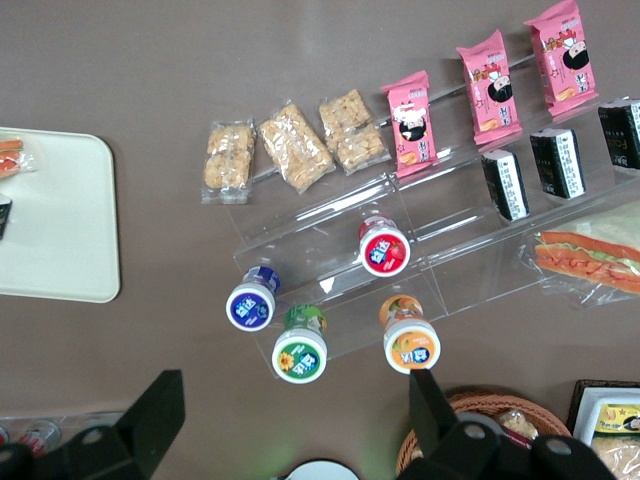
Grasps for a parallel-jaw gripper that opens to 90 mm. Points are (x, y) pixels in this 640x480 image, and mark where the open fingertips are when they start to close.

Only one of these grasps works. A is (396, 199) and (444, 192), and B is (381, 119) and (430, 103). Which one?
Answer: B

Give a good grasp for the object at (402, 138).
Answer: [[384, 142], [433, 125]]

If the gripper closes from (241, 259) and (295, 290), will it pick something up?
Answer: No

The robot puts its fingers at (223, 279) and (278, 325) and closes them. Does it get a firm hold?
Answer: Yes

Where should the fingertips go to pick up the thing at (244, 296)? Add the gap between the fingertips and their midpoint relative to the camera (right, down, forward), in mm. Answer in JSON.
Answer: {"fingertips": [[227, 285], [282, 312]], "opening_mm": 74, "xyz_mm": [-84, 71, 468]}

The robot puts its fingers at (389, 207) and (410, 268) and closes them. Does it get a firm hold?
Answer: Yes

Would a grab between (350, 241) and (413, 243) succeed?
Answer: Yes

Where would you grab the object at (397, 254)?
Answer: [[352, 257], [412, 233]]

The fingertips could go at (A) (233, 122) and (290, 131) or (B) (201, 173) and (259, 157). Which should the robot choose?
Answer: B

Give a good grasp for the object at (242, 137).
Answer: [[201, 160], [260, 165]]

